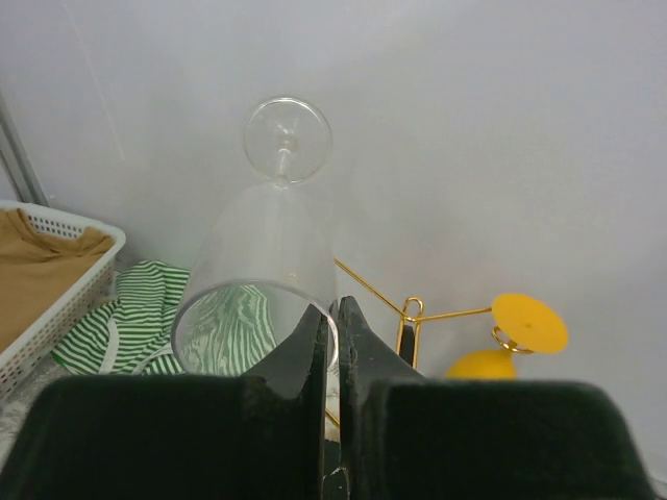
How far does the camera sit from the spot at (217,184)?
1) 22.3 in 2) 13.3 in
1
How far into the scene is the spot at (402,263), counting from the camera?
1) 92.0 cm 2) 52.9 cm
2
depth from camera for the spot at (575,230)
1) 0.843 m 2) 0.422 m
2
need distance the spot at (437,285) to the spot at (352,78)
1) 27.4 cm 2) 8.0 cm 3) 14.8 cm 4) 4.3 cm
1
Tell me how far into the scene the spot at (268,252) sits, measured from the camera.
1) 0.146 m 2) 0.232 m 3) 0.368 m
1
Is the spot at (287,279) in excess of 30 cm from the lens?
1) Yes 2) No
2
